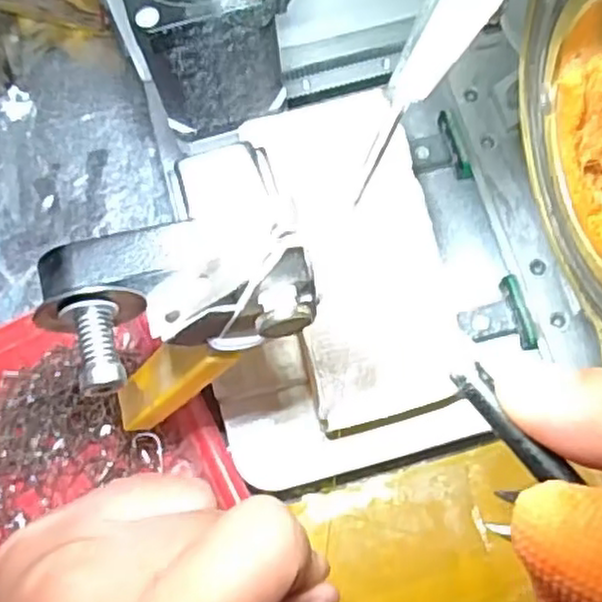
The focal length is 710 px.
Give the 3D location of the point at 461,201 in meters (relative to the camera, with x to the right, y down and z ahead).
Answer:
(0.064, -0.039, 0.281)

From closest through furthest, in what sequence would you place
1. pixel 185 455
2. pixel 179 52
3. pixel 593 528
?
pixel 593 528 → pixel 179 52 → pixel 185 455

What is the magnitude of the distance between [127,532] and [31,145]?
0.203 metres

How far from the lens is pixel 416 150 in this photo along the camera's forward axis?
0.931 ft

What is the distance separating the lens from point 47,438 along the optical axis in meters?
0.270

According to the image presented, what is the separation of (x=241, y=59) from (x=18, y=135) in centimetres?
14.1

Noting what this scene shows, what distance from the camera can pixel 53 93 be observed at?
1.065ft

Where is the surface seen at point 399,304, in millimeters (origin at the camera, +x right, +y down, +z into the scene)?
(37, 2, 267)

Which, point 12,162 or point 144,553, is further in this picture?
point 12,162

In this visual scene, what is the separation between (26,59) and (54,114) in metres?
0.033

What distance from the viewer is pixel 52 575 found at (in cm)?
16.3

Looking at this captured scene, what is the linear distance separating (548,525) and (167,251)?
0.096 metres

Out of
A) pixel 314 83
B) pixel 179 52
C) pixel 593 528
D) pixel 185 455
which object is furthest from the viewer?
pixel 314 83

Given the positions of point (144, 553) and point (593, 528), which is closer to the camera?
point (593, 528)

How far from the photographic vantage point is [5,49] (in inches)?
13.10

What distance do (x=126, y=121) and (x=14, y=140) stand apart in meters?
0.049

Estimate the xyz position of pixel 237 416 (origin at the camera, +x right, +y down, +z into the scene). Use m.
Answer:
(-0.023, 0.042, 0.258)

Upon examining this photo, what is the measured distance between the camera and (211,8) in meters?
0.204

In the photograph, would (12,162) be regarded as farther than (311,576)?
Yes

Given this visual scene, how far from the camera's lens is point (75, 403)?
27.0 cm

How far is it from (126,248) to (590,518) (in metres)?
0.107

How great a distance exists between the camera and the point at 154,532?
0.574ft

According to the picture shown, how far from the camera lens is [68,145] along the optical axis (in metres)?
0.318
